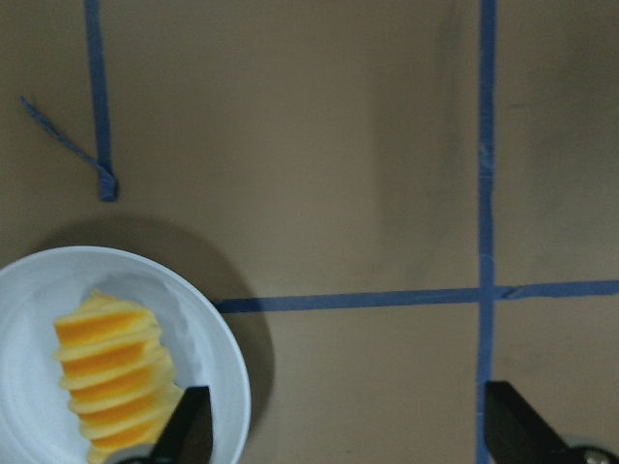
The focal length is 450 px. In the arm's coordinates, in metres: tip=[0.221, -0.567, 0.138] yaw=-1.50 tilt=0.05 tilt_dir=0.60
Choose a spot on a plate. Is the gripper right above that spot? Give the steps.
Plate: pixel (44, 285)
Going straight down, the gripper lands at: (335, 304)
Offset right in the image: about -0.191 m
Offset up in the image: about 0.019 m
Image right, in the arm's axes = (cos(yaw), sin(yaw)) = (cos(-1.50), sin(-1.50)) = (0.071, -0.997)
Image up, in the arm's axes = (-sin(yaw), cos(yaw)) = (0.997, 0.071)
Move = offset right * image right + offset up * image up = -0.191 * (0.071, -0.997) + 0.019 * (0.997, 0.071) = (0.005, 0.192) m
Goal = tip + move = (0.221, -0.567) + (0.005, 0.192) = (0.226, -0.375) m
Length of the move = sqrt(0.005^2 + 0.192^2) = 0.192 m
Lined up (within 0.02 m)? 0.192 >= 0.02, so no
